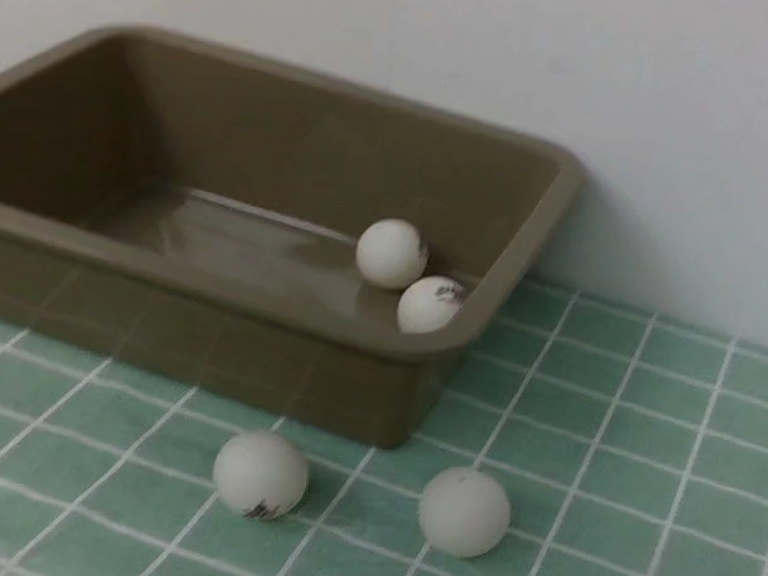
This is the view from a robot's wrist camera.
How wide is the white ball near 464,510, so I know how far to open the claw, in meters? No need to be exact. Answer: 0.04m
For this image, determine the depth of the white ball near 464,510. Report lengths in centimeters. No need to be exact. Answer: 48cm
